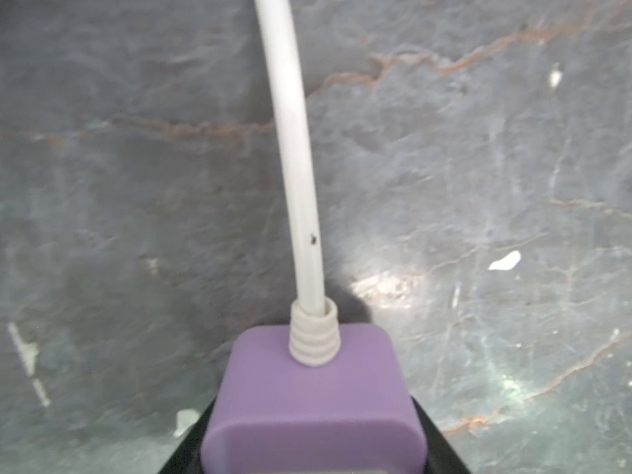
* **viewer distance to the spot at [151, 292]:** 8 centimeters
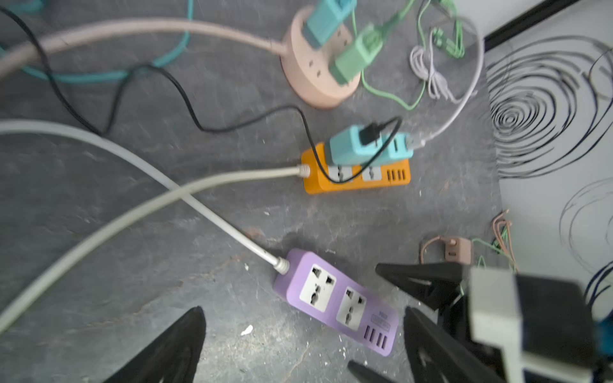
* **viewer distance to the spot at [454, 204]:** 41 centimeters
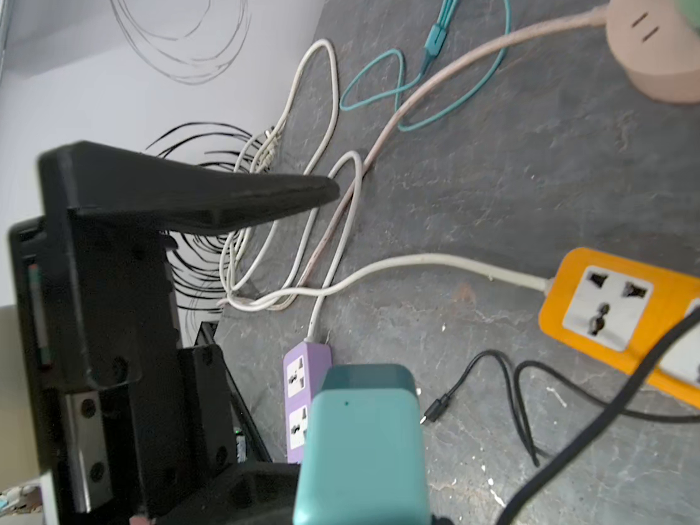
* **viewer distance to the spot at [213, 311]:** 80 centimeters
